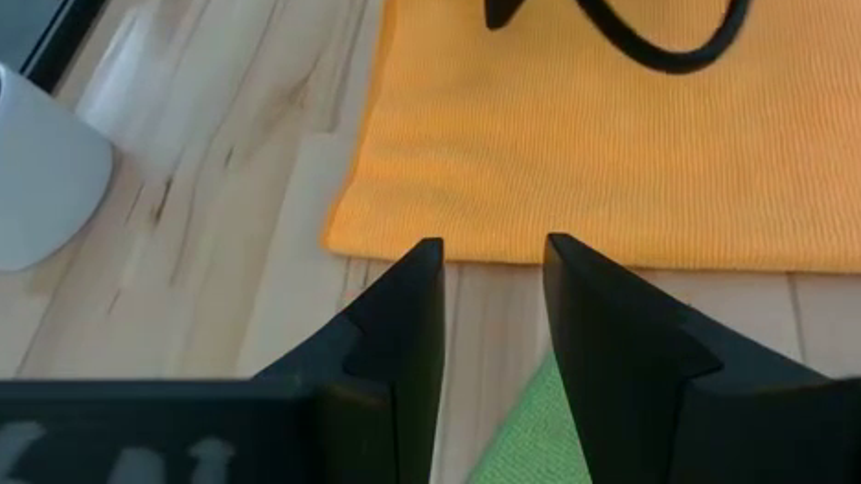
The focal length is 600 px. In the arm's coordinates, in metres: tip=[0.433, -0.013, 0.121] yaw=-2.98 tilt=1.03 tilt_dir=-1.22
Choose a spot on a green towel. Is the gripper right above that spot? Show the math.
Green towel: at (534, 449)
Where the gripper would land: (576, 425)
Gap right in the image ≈ -0.015 m
Gap up in the image ≈ -0.008 m
Image right, in the arm's axes = (cos(yaw), sin(yaw)) = (cos(-2.98), sin(-2.98)) = (-0.987, -0.161)
Image up, in the arm's axes = (-sin(yaw), cos(yaw)) = (0.161, -0.987)
Move = gap right × image right + gap up × image up = -0.015 × (-0.987, -0.161) + (-0.008) × (0.161, -0.987) = (0.014, 0.010) m
Goal = tip + move = (0.433, -0.013) + (0.014, 0.010) = (0.447, -0.003) m
Length of the move = √(0.014² + 0.010²) = 0.017 m
Lined up (within 0.02 m)? 0.017 < 0.02, so yes
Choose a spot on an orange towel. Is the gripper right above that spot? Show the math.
Orange towel: at (817, 159)
Where the gripper would land: (576, 425)
Gap right in the image ≈ 0.104 m
Gap up in the image ≈ 0.086 m
Image right, in the arm's axes = (cos(yaw), sin(yaw)) = (cos(-2.98), sin(-2.98)) = (-0.987, -0.161)
Image up, in the arm's axes = (-sin(yaw), cos(yaw)) = (0.161, -0.987)
Move = gap right × image right + gap up × image up = 0.104 × (-0.987, -0.161) + 0.086 × (0.161, -0.987) = (-0.089, -0.102) m
Goal = tip + move = (0.433, -0.013) + (-0.089, -0.102) = (0.344, -0.115) m
Length of the move = √((-0.089)² + (-0.102)²) = 0.135 m
Lined up (within 0.02 m)? 0.135 ≥ 0.02, so no
